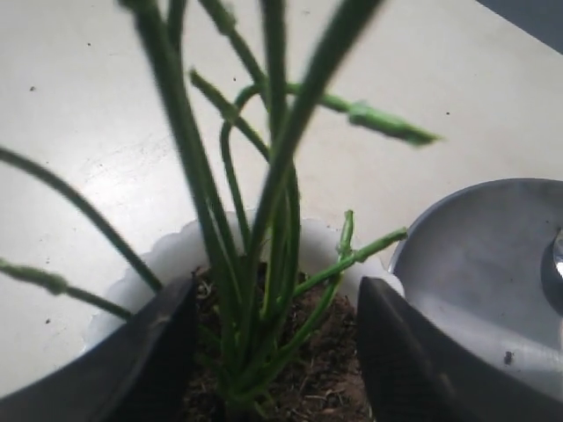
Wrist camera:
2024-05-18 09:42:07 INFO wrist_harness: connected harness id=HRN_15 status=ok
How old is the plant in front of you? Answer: I can't tell the plant's age from a photo.
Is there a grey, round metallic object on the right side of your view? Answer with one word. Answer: Yes
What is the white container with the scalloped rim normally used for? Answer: A container like that is normally used to hold soil and a plant.
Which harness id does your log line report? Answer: HRN_15
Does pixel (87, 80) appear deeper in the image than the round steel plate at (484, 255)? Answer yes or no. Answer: Yes.
